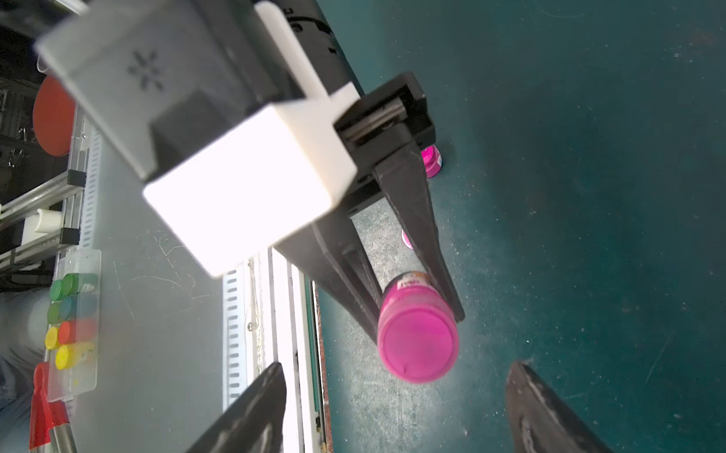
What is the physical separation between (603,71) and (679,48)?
0.06 metres

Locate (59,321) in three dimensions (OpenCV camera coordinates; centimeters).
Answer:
(-50.0, 14.6, 55.2)

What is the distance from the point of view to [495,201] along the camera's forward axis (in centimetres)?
28.9

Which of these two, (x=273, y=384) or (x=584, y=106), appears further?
(x=584, y=106)

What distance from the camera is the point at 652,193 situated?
0.758 ft

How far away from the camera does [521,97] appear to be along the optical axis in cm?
29.1

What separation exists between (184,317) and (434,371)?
0.46 meters

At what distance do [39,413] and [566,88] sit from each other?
0.87 meters

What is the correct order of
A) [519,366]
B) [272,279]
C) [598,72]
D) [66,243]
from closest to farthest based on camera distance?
[519,366]
[598,72]
[272,279]
[66,243]

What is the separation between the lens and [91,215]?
630 mm

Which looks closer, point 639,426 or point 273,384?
point 273,384

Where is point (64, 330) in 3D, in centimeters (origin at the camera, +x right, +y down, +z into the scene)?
(-47.8, 15.4, 53.8)

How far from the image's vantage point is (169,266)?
0.50 metres

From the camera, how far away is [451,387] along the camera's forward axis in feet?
0.93

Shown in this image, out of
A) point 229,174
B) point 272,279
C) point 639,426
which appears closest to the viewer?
point 229,174

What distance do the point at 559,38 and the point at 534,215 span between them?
0.18 m

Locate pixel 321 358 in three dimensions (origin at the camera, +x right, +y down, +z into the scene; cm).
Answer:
(-4.4, 14.0, 35.3)

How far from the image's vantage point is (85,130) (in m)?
0.71

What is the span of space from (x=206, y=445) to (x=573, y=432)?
0.274 ft

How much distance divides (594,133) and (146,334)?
2.112ft

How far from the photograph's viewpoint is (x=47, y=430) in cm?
54.5

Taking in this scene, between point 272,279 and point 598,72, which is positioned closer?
point 598,72

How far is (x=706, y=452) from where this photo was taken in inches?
7.84
